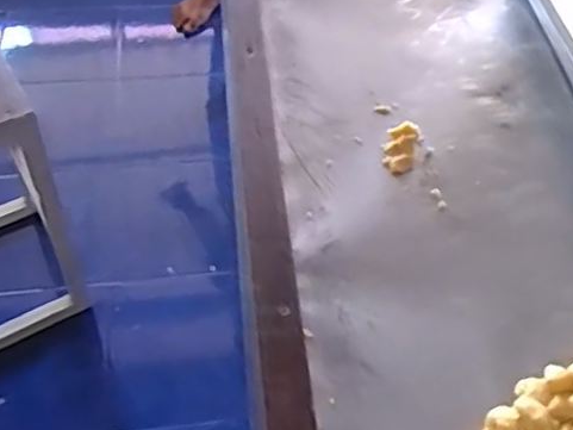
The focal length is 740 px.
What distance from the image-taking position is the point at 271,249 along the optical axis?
650mm

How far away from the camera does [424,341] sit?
24.29 inches

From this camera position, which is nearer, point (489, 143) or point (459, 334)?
point (459, 334)

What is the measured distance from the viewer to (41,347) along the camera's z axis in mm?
1406

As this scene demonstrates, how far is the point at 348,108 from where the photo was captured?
778 mm

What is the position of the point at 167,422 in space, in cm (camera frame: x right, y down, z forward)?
(-19.8, 34.6, 130.9)

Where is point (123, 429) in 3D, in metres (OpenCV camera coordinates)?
(-0.270, 0.353, 1.300)

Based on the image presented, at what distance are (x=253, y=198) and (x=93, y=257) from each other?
94.5 cm

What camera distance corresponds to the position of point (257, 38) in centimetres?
83.9

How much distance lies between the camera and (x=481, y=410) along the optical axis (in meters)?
0.574

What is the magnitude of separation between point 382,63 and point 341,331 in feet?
1.120

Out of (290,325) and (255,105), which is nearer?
(290,325)

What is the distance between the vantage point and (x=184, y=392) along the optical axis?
134.0 cm

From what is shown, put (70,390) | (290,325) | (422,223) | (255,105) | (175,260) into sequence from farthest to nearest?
1. (175,260)
2. (70,390)
3. (255,105)
4. (422,223)
5. (290,325)

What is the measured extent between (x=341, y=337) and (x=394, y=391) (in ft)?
0.199

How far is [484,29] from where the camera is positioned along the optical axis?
34.24 inches

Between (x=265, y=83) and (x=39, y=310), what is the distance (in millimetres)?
820

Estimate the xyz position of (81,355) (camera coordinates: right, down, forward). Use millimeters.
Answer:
(-367, 249, 1393)

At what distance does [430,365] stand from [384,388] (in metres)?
0.044

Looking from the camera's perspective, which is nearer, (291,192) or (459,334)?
(459,334)

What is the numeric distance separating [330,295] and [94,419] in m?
0.816

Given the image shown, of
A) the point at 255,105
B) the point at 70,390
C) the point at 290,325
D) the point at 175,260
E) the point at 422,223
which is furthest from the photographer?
the point at 175,260

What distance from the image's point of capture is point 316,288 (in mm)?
641
